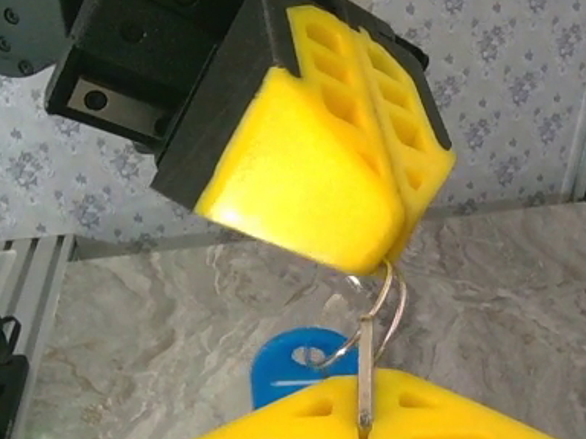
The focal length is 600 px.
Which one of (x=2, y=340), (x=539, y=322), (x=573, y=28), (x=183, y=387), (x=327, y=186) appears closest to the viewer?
(x=327, y=186)

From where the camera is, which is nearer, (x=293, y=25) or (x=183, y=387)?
(x=293, y=25)

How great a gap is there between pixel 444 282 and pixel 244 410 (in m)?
0.277

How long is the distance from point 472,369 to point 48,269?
493 mm

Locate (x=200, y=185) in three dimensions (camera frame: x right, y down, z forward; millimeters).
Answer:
(-18, -7, 123)

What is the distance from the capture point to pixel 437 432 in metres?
0.072

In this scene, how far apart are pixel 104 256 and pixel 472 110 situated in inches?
20.71

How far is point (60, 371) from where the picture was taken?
0.598 meters

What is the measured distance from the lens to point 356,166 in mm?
106

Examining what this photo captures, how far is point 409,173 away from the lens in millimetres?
118

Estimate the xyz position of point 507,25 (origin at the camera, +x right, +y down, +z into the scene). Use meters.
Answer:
(0.277, -0.252, 0.731)

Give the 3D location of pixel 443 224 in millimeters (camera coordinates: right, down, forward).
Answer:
(204, 7, 793)

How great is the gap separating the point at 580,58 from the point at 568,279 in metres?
0.316

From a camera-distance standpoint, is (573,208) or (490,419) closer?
(490,419)

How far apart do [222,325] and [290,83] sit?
55.6 centimetres

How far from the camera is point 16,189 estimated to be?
2.455ft

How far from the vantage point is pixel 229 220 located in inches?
4.62

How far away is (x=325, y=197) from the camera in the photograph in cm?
10.9

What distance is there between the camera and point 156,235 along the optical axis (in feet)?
2.671

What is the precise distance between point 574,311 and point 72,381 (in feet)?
1.706

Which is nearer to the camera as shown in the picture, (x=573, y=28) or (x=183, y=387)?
(x=183, y=387)

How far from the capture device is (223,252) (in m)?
0.752

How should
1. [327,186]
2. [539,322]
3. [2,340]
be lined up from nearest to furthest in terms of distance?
[327,186]
[2,340]
[539,322]
